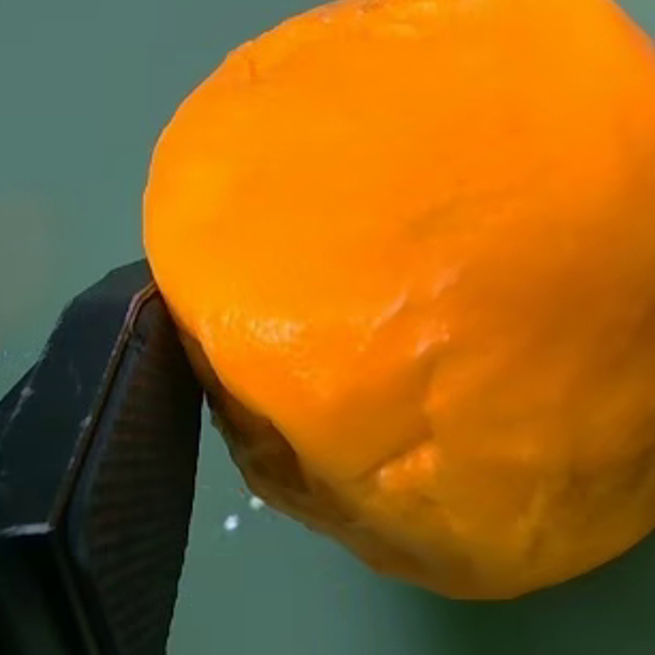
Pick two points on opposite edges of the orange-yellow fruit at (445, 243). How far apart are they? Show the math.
Physical size ≈ 6.2 cm
Endpoints: (340, 2), (587, 567)
Size in pixels = √((587 - 340)² + (567 - 2)²) = 617 px
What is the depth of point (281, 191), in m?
0.075
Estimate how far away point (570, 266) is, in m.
0.070
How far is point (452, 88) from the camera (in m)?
0.077
